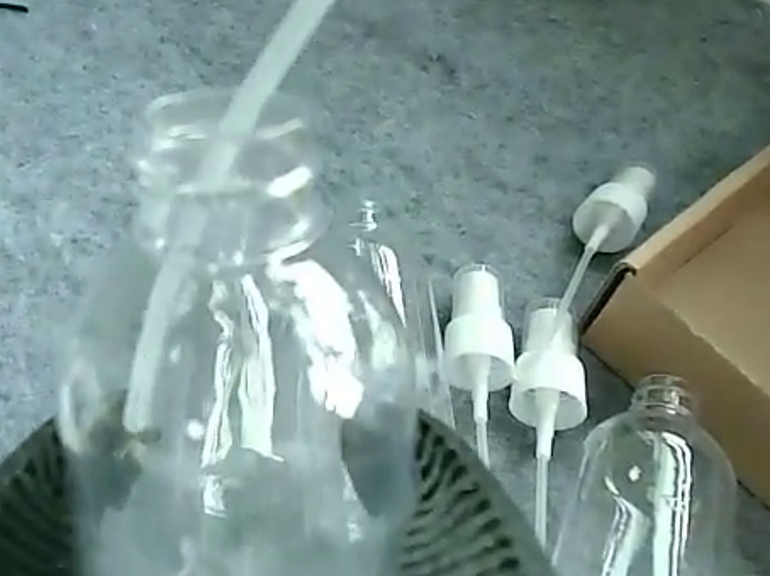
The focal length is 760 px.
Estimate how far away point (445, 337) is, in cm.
25.7
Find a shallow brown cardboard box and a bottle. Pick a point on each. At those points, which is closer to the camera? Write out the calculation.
Shallow brown cardboard box: pixel (703, 305), depth ≈ 28.2 cm
Bottle: pixel (645, 536), depth ≈ 22.9 cm
Compare the depths: 22.9 < 28.2
Answer: bottle
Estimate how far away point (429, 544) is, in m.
0.092
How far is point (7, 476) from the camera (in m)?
0.096
